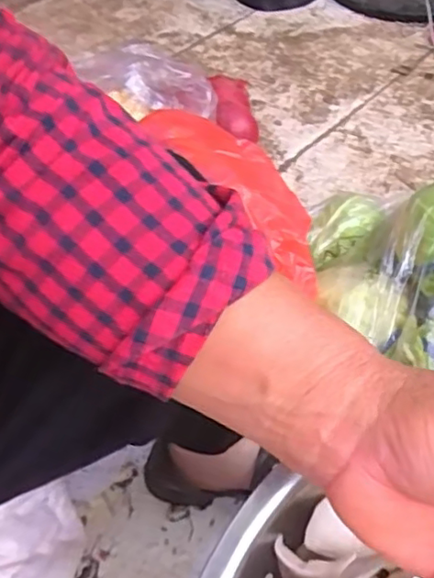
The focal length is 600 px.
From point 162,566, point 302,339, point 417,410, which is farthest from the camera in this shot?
point 162,566

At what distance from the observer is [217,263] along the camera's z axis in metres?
0.24

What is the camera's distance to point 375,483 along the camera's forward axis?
221 mm

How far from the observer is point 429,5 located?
1.16m

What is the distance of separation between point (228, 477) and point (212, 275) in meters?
0.45

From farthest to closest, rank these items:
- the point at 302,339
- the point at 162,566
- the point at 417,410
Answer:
the point at 162,566, the point at 302,339, the point at 417,410

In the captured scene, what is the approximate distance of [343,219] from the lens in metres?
0.76

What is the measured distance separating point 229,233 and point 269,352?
5.2cm

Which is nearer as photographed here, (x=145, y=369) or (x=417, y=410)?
(x=417, y=410)

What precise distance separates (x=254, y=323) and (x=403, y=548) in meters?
0.10

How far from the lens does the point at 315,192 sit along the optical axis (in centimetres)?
96.4

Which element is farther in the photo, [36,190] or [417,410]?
[36,190]

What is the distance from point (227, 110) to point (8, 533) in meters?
0.63

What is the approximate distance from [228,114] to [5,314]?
2.077 ft

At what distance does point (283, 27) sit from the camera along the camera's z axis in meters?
1.22

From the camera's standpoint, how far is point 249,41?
1198 mm

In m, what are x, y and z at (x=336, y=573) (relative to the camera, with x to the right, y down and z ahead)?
(0.068, 0.156, 0.337)

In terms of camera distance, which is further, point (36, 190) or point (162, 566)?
point (162, 566)

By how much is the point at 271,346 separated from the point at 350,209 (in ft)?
1.87

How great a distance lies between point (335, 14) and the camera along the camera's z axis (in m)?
1.22

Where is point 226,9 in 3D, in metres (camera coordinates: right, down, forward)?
(0.025, -0.609, 1.270)

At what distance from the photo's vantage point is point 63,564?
50.2 centimetres

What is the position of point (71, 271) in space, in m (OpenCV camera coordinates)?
(-0.056, -0.008, 0.254)
